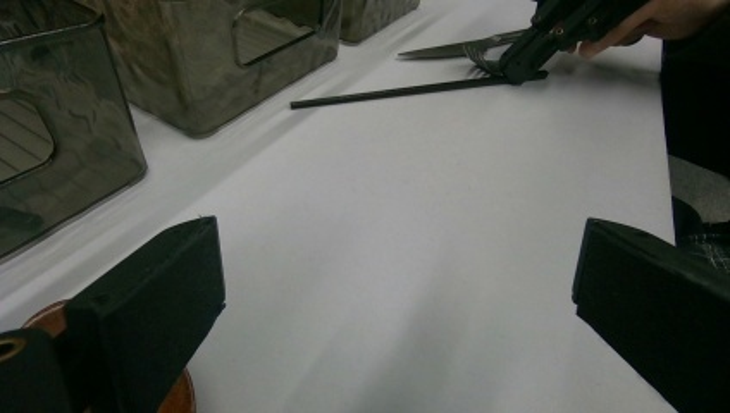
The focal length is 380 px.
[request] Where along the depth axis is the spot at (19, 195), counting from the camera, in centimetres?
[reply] 14.3 centimetres
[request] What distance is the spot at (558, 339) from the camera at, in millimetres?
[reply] 165 millimetres
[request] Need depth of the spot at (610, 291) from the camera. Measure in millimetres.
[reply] 74 millimetres
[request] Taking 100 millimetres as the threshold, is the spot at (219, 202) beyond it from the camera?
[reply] Yes
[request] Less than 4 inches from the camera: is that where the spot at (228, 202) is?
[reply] No
